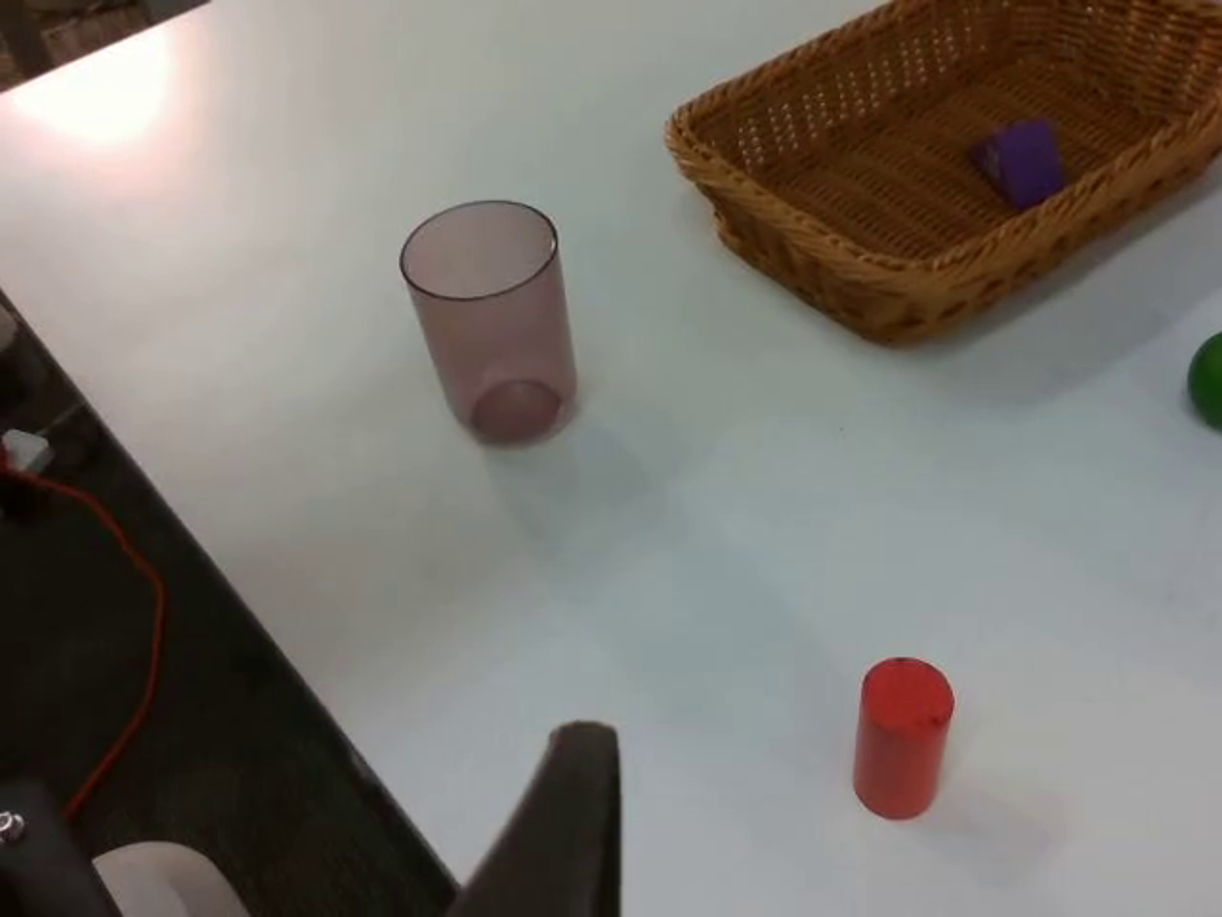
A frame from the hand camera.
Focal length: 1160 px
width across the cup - 6.4 centimetres
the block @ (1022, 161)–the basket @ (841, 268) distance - 16.1 centimetres
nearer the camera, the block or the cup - the cup
